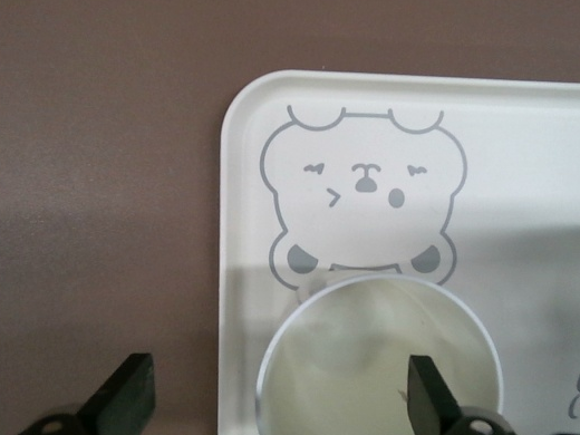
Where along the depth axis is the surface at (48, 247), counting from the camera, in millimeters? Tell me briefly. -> 208 millimetres, roughly.
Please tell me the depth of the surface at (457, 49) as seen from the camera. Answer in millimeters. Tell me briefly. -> The camera is 216 millimetres from the surface at (457, 49).
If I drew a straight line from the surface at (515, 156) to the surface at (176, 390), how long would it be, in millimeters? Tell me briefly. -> Close to 205 millimetres.
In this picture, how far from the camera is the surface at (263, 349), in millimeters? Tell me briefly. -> The depth is 209 millimetres.
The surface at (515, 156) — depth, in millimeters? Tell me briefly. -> I'd estimate 215 millimetres.
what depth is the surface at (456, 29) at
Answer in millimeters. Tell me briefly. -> Roughly 216 millimetres.
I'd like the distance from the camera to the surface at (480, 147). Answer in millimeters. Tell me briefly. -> About 214 millimetres.
